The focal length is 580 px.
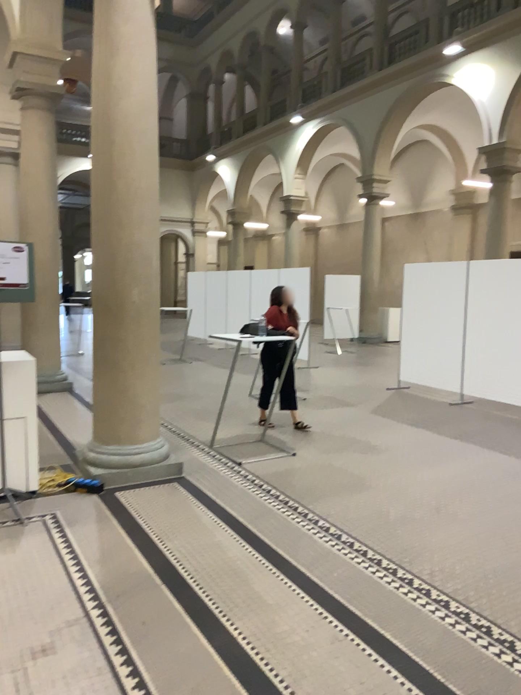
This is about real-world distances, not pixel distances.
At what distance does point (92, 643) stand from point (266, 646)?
75cm

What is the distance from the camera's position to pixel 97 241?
14.6ft

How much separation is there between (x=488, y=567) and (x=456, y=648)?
0.85 m

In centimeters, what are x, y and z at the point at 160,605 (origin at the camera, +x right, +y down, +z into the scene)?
(-48, 128, 280)

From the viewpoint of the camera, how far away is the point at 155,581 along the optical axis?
9.91 feet

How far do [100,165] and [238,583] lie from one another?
3.16m

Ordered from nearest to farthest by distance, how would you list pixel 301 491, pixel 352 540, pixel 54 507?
pixel 352 540, pixel 54 507, pixel 301 491

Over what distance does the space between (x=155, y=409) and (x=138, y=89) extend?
2467 mm

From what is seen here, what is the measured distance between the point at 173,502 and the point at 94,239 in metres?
2.07

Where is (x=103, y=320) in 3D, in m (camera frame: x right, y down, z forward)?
(-1.22, -0.15, 4.51)

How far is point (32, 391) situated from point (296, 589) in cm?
234

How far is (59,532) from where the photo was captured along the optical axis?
359 centimetres

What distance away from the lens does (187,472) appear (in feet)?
15.5

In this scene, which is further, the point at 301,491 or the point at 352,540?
the point at 301,491

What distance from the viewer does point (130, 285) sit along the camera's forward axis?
4.48 metres

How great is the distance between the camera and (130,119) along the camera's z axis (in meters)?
4.36

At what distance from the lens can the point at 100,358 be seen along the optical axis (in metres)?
4.57

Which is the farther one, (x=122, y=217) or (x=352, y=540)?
(x=122, y=217)

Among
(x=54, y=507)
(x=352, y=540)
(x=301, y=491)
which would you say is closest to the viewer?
(x=352, y=540)

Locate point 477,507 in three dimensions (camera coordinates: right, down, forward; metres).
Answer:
(1.56, 1.20, 4.13)

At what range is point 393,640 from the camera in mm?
2539

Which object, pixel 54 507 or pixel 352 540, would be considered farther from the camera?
pixel 54 507

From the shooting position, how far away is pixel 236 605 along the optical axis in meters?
2.81
